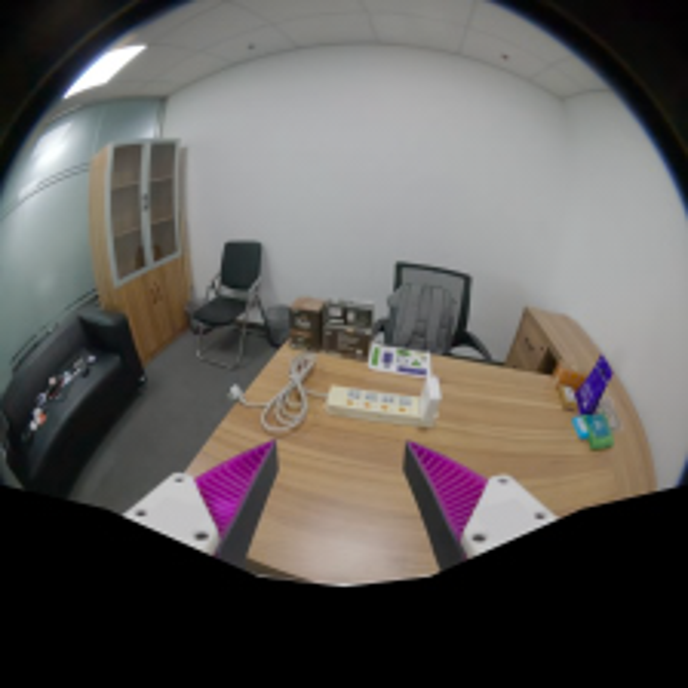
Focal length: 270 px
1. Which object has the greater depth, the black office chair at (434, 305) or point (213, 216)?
point (213, 216)
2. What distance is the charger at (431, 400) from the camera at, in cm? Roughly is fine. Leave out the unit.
53
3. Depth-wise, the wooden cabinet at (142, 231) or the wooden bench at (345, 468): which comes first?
wooden bench
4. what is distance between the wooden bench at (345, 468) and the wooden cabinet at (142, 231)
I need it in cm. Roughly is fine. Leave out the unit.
205
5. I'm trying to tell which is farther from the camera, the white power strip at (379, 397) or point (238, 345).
point (238, 345)
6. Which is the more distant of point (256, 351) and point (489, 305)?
point (256, 351)
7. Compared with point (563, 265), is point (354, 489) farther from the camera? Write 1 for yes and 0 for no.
0
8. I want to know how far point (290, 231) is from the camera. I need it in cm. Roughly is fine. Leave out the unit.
182
